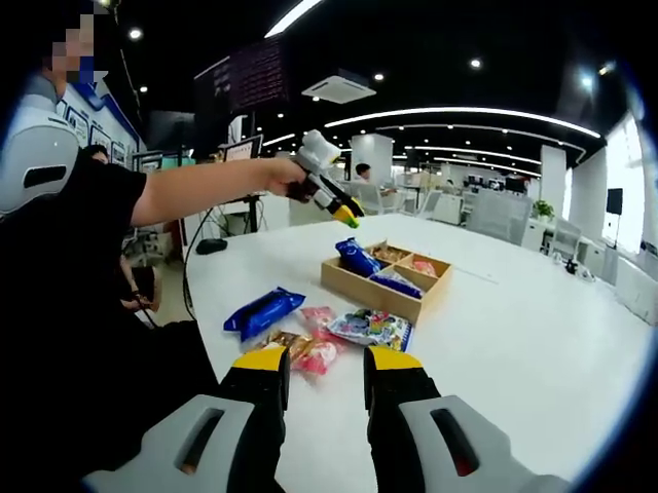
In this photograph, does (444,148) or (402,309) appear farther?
(444,148)

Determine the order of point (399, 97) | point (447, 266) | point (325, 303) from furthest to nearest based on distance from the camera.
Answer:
point (399, 97) → point (447, 266) → point (325, 303)

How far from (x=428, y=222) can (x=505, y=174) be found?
5.603m

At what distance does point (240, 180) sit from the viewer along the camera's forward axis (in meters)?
0.358

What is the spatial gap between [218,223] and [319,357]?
1772 millimetres

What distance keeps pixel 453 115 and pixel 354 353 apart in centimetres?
517.2

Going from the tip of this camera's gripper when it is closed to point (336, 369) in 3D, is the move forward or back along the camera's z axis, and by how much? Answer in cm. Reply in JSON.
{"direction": "forward", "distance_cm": 9.5}

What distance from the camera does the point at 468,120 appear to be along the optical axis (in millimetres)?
3385

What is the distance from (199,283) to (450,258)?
659mm

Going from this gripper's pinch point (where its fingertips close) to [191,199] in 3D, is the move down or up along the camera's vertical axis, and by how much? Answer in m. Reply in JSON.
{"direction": "up", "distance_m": 0.142}

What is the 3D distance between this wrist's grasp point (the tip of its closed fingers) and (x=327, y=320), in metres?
0.153

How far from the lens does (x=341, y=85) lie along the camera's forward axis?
2.550 meters

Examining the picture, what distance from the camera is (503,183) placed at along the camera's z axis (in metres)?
4.146

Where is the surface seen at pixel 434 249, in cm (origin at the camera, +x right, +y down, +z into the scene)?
(34.9, -0.2, 64.7)

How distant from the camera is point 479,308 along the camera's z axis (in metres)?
0.323

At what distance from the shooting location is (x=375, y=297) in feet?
1.097

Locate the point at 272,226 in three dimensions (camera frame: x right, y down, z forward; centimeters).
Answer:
(-56.6, -24.3, 221.1)

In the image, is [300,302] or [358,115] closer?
[300,302]

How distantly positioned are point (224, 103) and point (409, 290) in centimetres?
104.4

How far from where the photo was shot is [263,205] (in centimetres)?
209.2

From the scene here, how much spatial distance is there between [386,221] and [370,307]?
2.500ft

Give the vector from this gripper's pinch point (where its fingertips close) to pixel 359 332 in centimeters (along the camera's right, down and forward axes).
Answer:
(2.8, 4.7, 12.6)

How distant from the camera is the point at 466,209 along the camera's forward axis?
4494 mm

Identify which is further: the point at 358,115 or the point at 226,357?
the point at 358,115

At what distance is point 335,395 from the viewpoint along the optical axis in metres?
0.187

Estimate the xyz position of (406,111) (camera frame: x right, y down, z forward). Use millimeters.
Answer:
(1591, -2778, 3494)

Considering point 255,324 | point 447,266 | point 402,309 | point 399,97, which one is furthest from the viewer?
point 399,97
